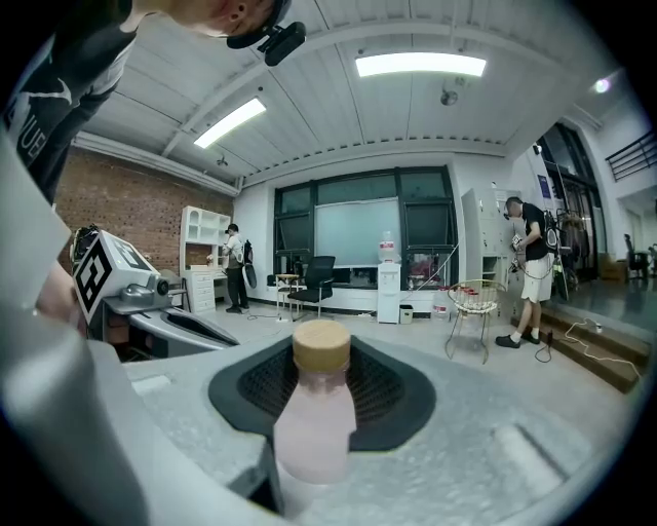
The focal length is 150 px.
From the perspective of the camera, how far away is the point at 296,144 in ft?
7.609

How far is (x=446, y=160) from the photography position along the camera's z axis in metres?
2.051

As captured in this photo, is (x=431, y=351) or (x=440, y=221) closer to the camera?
(x=431, y=351)

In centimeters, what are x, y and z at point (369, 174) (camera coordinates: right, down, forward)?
(84.4, -163.7, 271.9)

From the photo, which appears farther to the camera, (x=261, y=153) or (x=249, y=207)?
(x=249, y=207)

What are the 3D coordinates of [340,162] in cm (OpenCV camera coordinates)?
(27.6, -173.2, 253.2)

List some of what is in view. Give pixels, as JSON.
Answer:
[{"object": "small container", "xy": [319, 412]}]

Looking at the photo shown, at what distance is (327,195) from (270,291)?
2280 millimetres

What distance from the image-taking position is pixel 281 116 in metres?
1.686

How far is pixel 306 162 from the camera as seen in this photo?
271.1 centimetres

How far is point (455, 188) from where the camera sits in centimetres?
201.1

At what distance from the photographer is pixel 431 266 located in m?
2.394

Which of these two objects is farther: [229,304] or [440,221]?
[229,304]

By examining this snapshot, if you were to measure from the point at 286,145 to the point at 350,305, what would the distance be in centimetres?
296.8

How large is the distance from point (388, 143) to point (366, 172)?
672 millimetres

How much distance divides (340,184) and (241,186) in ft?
7.500

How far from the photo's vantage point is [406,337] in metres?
1.605

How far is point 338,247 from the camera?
9.676 ft
